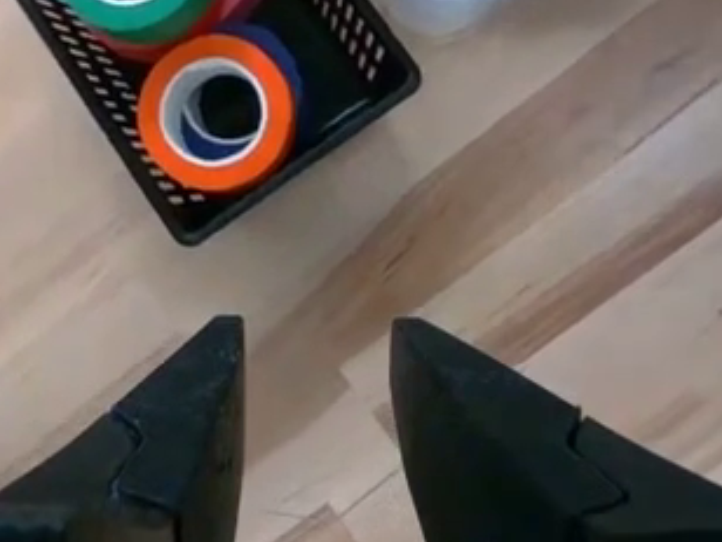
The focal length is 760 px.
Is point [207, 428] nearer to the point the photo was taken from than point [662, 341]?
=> Yep
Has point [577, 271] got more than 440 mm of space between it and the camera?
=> Nope
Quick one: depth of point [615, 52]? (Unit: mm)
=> Close to 338 mm.
